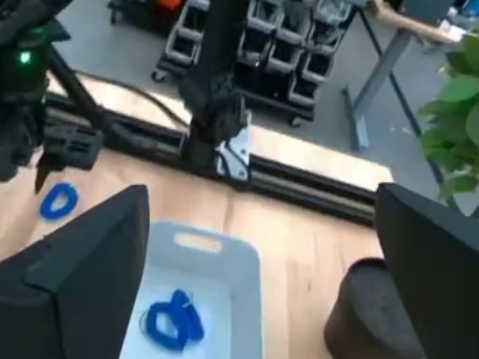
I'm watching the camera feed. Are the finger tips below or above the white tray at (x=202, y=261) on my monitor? Above.
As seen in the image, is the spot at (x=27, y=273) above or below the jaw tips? Below.
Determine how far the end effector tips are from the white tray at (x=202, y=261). 0.449 metres.
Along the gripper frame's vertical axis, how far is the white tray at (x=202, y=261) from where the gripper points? Down by 0.285 metres.
